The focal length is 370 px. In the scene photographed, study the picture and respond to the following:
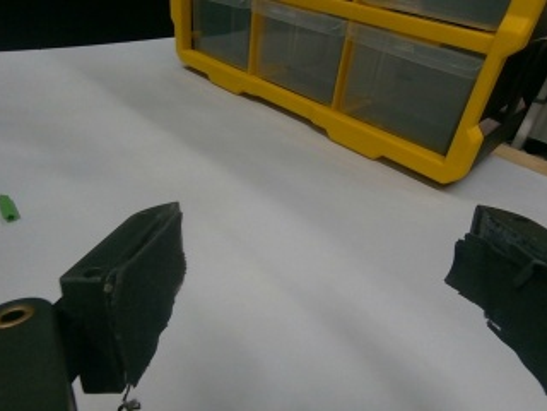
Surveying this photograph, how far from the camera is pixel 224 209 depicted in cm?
26.2

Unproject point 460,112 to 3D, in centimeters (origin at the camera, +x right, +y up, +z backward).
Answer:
(14.3, 7.1, -27.8)

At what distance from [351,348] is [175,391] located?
8.3 cm

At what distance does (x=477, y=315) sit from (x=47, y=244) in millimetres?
250

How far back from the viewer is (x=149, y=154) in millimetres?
313

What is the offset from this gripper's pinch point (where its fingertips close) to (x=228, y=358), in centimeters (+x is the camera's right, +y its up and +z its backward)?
(-3.4, -6.4, -6.0)

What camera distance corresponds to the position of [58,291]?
7.66 inches

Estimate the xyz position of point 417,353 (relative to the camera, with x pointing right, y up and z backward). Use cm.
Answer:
(7.1, -7.3, -18.1)

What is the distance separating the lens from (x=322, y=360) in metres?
0.174

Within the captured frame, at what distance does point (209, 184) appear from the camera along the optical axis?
28.5cm

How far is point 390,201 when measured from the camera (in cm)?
28.7

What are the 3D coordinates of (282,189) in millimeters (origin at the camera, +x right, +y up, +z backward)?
(8, 13, -289)

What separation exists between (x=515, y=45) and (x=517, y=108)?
0.117m

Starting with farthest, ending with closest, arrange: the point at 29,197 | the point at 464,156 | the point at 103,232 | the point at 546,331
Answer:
the point at 464,156 > the point at 29,197 > the point at 103,232 > the point at 546,331

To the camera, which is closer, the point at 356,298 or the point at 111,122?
the point at 356,298

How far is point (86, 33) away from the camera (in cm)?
58.0

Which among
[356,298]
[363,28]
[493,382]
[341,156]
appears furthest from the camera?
[341,156]

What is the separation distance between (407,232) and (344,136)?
0.419 ft

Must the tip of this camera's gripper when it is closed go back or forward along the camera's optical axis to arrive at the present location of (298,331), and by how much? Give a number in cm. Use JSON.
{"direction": "forward", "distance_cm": 7.4}

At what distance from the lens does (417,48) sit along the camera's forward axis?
27.8cm

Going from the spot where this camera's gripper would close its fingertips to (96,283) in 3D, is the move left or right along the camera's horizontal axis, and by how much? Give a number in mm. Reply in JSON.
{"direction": "left", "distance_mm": 43}

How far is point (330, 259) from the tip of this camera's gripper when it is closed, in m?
0.123

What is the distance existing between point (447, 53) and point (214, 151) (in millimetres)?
198

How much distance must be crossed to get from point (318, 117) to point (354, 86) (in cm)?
4.6

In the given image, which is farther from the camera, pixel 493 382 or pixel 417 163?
pixel 417 163

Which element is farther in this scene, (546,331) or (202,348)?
(202,348)

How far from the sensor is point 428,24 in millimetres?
269
